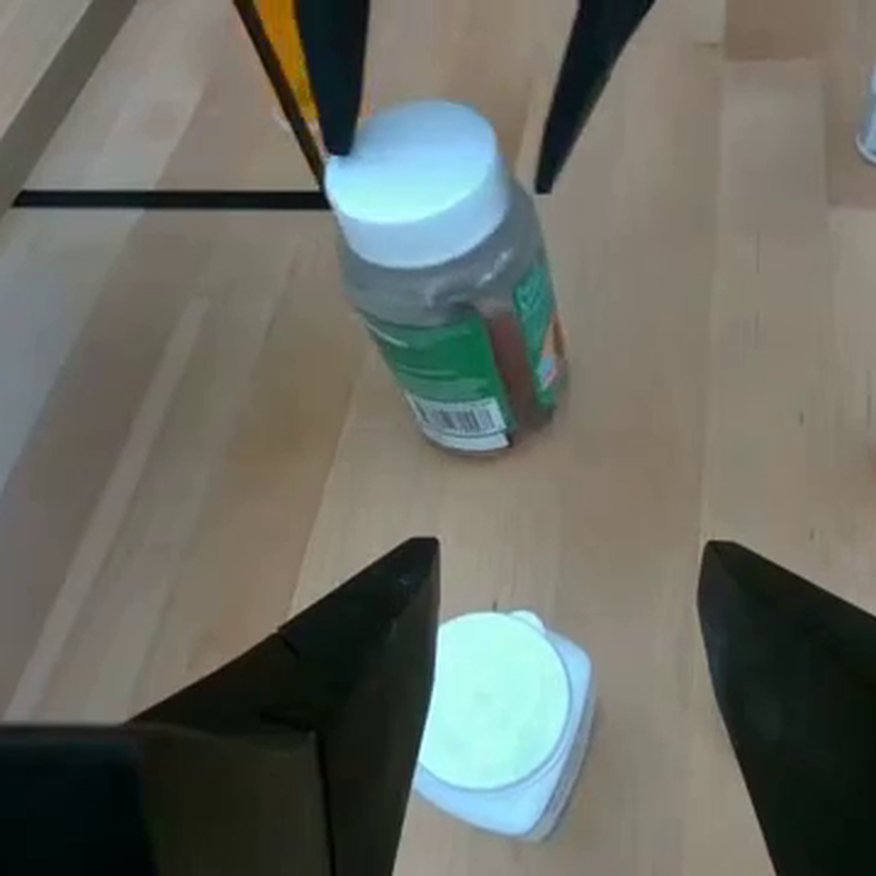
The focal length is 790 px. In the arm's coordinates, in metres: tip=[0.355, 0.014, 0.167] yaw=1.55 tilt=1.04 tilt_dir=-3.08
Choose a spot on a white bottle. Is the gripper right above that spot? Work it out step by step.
White bottle: pixel (495, 714)
Spot straight below the gripper: (611, 854)
Error right in the picture ≈ -0.022 m
Error up in the picture ≈ 0.013 m
Picture right, in the arm's axes = (cos(yaw), sin(yaw)) = (cos(1.55), sin(1.55)) = (0.021, 1.000)
Picture up, in the arm's axes = (-sin(yaw), cos(yaw)) = (-1.000, 0.021)
Move = error right × picture right + error up × picture up = -0.022 × (0.021, 1.000) + 0.013 × (-1.000, 0.021) = (-0.013, -0.022) m
New position = tip + move = (0.355, 0.014) + (-0.013, -0.022) = (0.342, -0.008) m
Length of the move = √((-0.013)² + (-0.022)²) = 0.026 m
Lined up (within 0.02 m)? 0.026 ≥ 0.02, so no
